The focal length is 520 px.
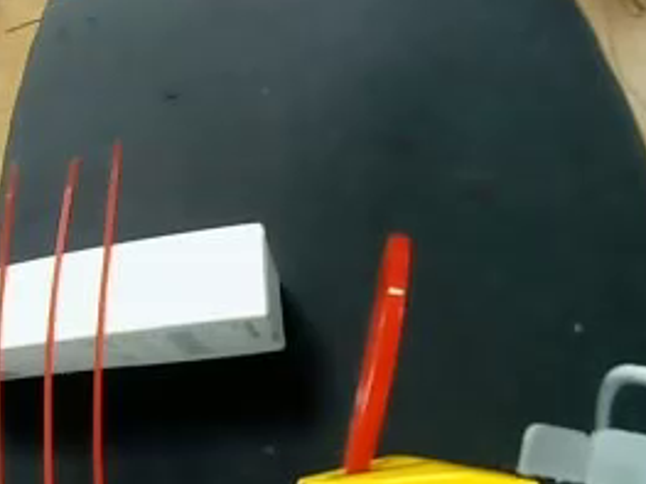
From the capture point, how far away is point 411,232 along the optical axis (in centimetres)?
44.5

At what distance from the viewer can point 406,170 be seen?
1.538 feet

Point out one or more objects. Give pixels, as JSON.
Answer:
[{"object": "red strap", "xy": [374, 345]}]

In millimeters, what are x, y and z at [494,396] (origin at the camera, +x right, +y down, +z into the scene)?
(139, 120, 388)

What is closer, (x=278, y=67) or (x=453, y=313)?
(x=453, y=313)

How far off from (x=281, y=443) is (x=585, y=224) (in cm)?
33.7

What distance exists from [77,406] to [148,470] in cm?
8.7

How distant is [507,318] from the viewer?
413 mm

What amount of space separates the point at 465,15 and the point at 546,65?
0.107 m

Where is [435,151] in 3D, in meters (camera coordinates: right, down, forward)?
(0.104, -0.088, 0.477)

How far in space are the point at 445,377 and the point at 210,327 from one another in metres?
0.193

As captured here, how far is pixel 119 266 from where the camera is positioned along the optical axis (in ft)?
1.058

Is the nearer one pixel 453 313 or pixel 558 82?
pixel 453 313

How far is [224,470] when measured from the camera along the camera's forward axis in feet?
1.217

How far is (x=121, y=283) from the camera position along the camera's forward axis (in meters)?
0.318

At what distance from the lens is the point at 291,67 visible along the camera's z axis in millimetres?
521

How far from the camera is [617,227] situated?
17.54 inches

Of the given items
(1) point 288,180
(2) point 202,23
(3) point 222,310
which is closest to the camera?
(3) point 222,310
